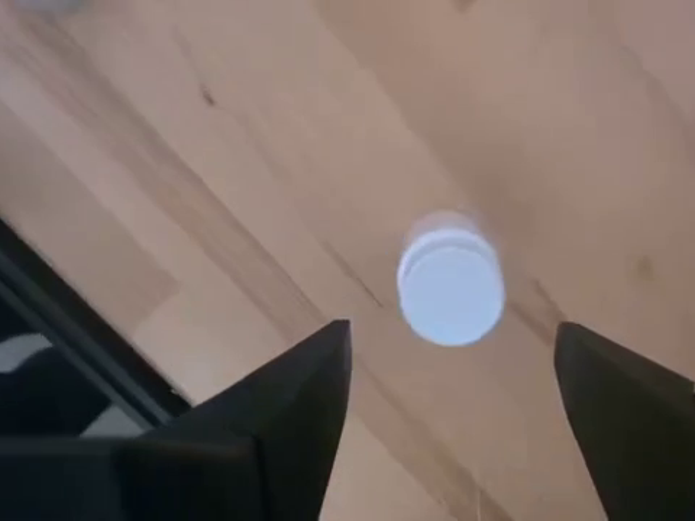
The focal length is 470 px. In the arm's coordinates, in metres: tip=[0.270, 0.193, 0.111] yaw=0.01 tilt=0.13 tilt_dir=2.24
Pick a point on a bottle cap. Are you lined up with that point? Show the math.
Bottle cap: at (451, 290)
Spot straight below the gripper: (452, 277)
Offset right in the picture ≈ -0.001 m
Offset up in the picture ≈ -0.004 m
Picture right, in the arm's axes = (cos(yaw), sin(yaw)) = (cos(0.01), sin(0.01)) = (1.000, 0.010)
Picture up, in the arm's axes = (-sin(yaw), cos(yaw)) = (-0.010, 1.000)
Move = offset right * picture right + offset up * picture up = -0.001 * (1.000, 0.010) + (-0.004) * (-0.010, 1.000) = (-0.001, -0.004) m
Target = tip + move = (0.270, 0.193) + (-0.001, -0.004) = (0.269, 0.189) m
Distance to move = sqrt((-0.001)^2 + (-0.004)^2) = 0.004 m
Lined up (within 0.02 m)? 0.004 < 0.02, so yes
